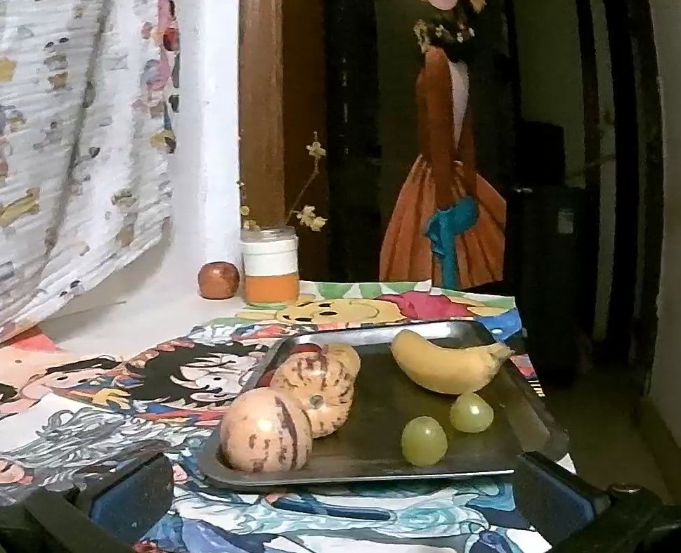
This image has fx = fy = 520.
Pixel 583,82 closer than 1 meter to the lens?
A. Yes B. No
B. No
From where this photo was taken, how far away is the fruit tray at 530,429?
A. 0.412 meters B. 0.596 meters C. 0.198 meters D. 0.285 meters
D. 0.285 meters
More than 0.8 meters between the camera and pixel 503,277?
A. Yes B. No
A. Yes
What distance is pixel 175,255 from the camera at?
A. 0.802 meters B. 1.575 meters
A. 0.802 meters
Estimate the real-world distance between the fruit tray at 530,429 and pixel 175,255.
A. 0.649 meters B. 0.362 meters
A. 0.649 meters
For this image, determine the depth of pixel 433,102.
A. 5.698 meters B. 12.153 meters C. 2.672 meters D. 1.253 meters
D. 1.253 meters
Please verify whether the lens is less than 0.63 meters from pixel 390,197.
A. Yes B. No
B. No
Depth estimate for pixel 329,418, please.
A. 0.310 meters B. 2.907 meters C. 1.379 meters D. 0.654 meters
A. 0.310 meters
